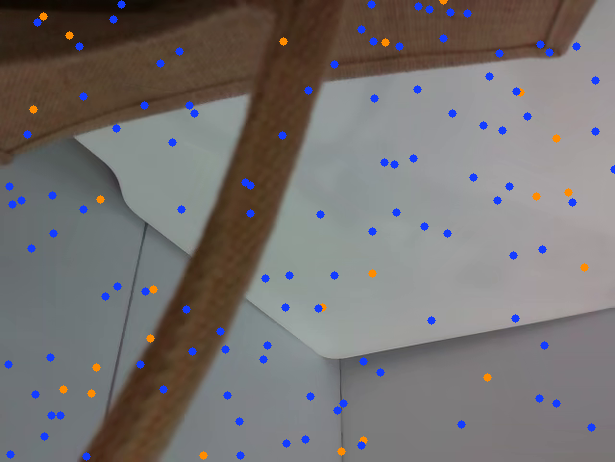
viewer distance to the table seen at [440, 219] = 0.518m
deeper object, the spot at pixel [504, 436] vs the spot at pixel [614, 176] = the spot at pixel [504, 436]
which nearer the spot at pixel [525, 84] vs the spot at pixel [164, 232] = the spot at pixel [525, 84]
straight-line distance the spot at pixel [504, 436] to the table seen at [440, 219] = 0.298m
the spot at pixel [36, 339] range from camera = 0.393m
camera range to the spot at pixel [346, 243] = 0.553m
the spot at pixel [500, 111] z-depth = 0.406m
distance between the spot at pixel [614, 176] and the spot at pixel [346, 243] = 0.229m
